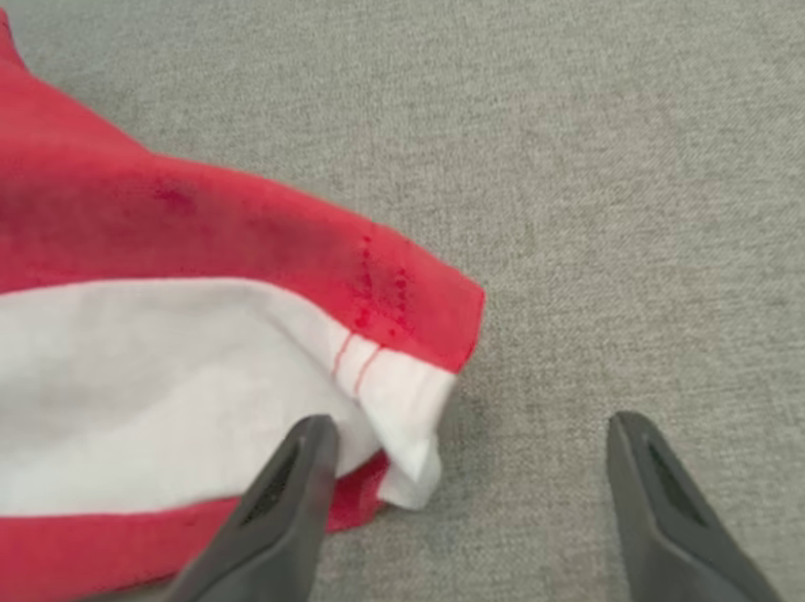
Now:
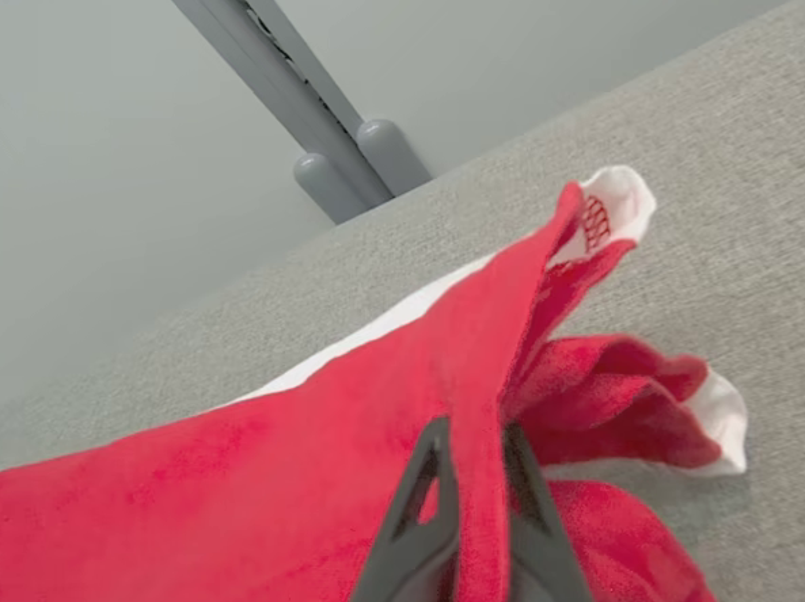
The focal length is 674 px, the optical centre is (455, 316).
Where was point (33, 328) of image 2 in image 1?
out of view
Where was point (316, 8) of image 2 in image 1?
out of view
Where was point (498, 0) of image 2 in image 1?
out of view
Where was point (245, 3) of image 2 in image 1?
out of view
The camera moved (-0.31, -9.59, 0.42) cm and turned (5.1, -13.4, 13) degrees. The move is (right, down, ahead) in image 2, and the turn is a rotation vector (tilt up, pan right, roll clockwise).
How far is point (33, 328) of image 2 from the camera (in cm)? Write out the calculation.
In image 1: out of view, so can't triangulate
Depth by eye ≈ 76.1 cm
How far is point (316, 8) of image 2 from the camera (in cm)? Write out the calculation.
In image 1: out of view, so can't triangulate
Depth by eye ≈ 51.5 cm
